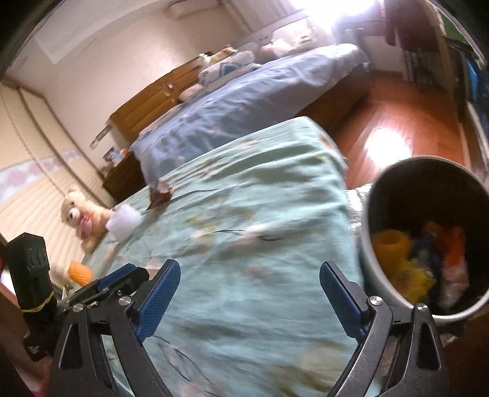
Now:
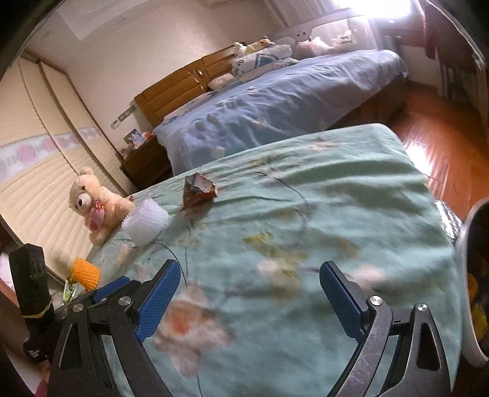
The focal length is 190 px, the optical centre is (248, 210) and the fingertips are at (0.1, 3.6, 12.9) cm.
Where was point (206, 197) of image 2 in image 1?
[165, 197]
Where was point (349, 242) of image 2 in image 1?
[247, 210]
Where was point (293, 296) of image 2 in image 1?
[209, 250]
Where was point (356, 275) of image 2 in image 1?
[247, 230]
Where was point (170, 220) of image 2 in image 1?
[143, 218]
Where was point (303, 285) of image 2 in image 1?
[215, 241]
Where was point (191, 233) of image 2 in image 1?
[155, 224]
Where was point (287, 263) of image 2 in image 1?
[209, 229]
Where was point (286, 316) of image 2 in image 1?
[204, 263]
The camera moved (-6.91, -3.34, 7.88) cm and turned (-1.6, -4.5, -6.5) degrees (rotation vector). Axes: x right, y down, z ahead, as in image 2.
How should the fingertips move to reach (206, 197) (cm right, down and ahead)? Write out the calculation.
In image 1: (165, 197)
Lens distortion: too large to triangulate
Depth by eye ≈ 28.9 cm
Right of the camera ≈ -6.6 cm
Down from the camera ≈ -1.9 cm
From the fingertips = (right, down, depth) - fingertips = (-6.6, -1.9, 28.9) - (0.1, 3.6, 12.9) = (-6.7, -5.5, 16.0) cm
Would closing now pinch that exact spot? no
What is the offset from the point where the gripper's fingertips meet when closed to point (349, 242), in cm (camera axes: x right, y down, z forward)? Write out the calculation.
In image 1: (247, 210)
Lens distortion: too large to triangulate
Depth by eye ≈ 14.5 cm
Right of the camera ≈ 8.7 cm
Down from the camera ≈ 2.8 cm
From the fingertips = (right, down, depth) - fingertips = (8.7, 2.8, 14.5) - (0.1, 3.6, 12.9) = (8.6, -0.8, 1.6) cm
Would closing now pinch that exact spot? no
